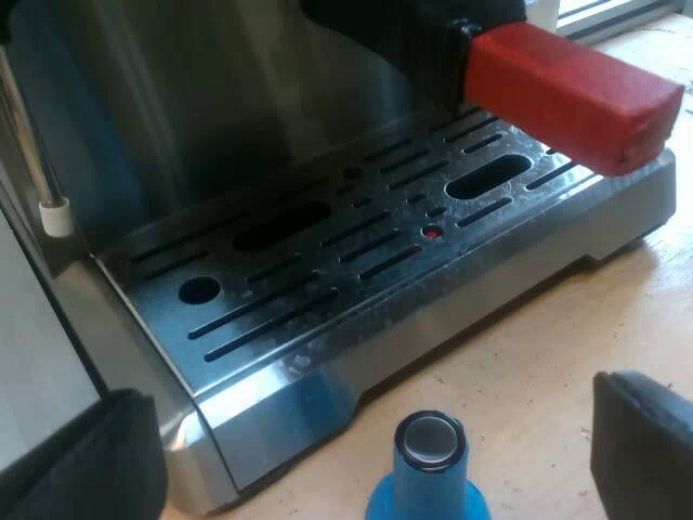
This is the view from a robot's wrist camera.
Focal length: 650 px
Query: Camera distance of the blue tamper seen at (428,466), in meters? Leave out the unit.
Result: 0.206
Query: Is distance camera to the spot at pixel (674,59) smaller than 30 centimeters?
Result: no
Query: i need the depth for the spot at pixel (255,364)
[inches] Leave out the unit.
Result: 10.6
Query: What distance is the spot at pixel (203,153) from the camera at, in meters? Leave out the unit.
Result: 0.329
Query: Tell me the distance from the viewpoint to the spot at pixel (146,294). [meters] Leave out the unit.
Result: 0.301
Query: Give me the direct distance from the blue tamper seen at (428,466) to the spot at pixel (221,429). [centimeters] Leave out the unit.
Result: 8.6
